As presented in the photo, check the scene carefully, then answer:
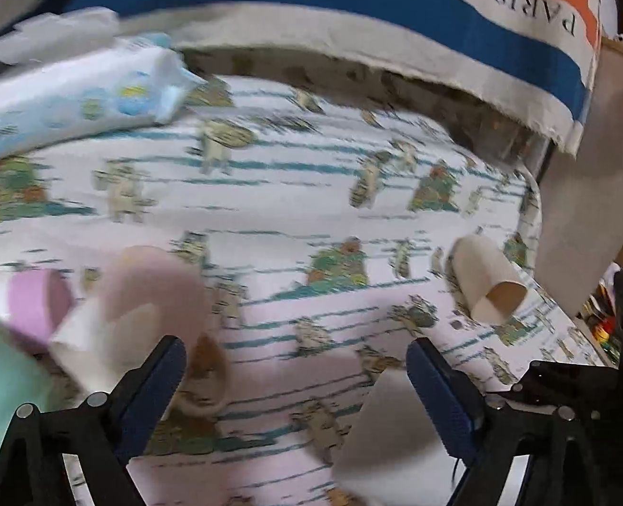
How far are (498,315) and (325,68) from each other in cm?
38.9

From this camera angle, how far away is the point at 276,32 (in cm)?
20.3

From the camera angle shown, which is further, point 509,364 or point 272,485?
point 509,364

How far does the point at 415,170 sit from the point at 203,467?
303mm

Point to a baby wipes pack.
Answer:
(53,101)

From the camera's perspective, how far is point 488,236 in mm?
423

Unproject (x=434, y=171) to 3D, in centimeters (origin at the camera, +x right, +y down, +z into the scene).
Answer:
(13.0, -8.6, 28.2)

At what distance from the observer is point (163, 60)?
127 millimetres

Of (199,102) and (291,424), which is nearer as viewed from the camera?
(291,424)

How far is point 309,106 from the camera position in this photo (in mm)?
272

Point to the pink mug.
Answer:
(143, 306)

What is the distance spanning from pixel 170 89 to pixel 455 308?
35.6 centimetres

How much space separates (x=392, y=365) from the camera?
0.784 feet

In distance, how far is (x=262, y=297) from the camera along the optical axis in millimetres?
271

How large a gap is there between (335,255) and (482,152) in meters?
0.27

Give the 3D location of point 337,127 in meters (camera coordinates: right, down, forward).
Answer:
(0.023, -0.110, 0.240)

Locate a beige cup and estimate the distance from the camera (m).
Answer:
(490, 283), 0.286 m

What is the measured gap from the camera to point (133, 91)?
126 mm

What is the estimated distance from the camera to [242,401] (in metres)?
0.18

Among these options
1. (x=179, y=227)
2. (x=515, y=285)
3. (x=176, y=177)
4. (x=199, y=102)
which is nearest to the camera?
(x=176, y=177)

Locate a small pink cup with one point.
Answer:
[38, 306]
